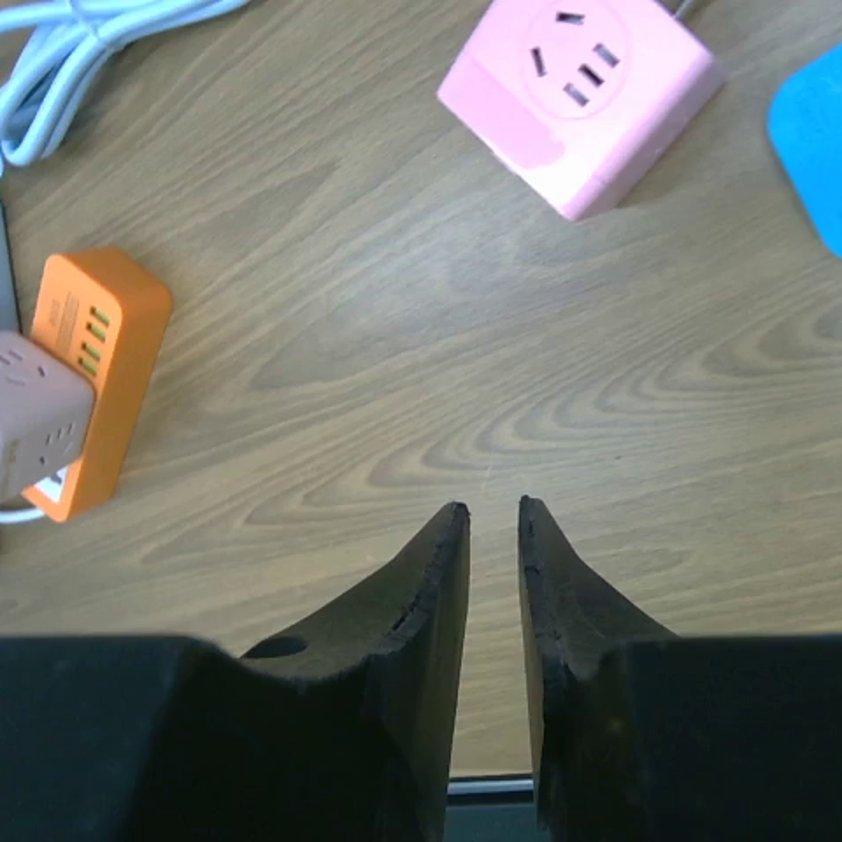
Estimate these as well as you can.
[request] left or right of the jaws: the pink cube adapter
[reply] right
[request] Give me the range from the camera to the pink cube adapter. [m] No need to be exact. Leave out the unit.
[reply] 0.19
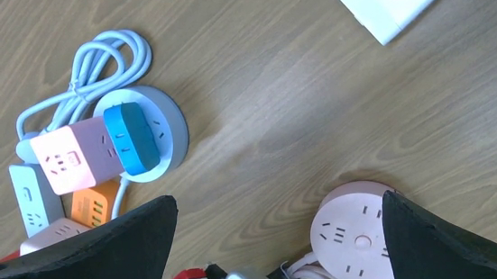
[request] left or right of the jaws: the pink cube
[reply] left
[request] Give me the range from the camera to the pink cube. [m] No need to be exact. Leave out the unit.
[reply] 0.32
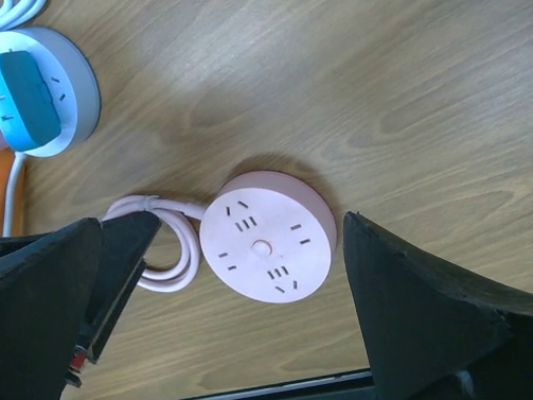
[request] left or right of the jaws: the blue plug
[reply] left
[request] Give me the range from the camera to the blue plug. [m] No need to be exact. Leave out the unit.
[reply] 0.27
